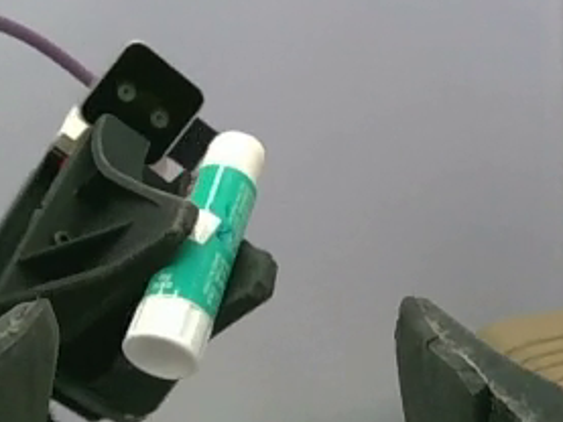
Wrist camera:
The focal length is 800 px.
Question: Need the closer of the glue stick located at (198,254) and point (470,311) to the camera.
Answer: The glue stick located at (198,254)

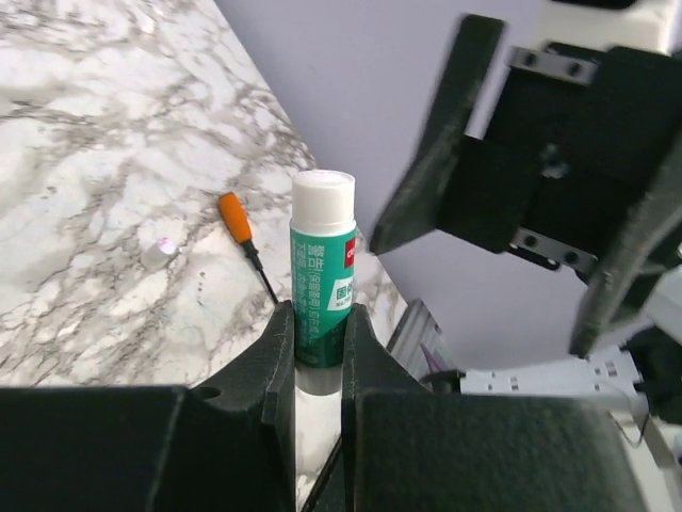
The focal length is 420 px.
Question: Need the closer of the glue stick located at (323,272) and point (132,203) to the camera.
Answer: The glue stick located at (323,272)

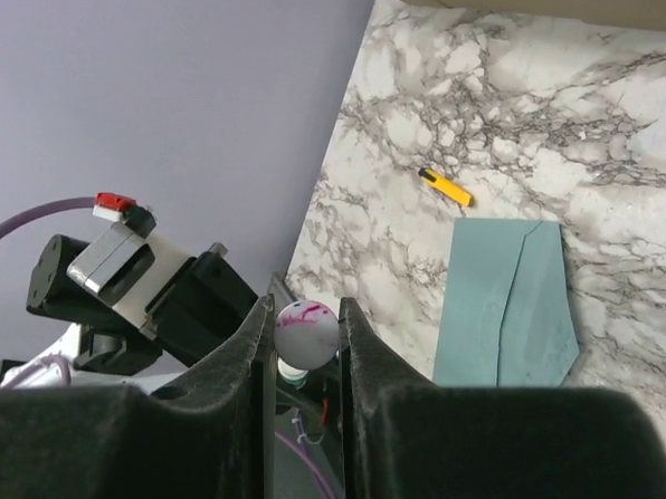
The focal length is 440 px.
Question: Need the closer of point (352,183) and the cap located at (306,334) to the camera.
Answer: The cap located at (306,334)

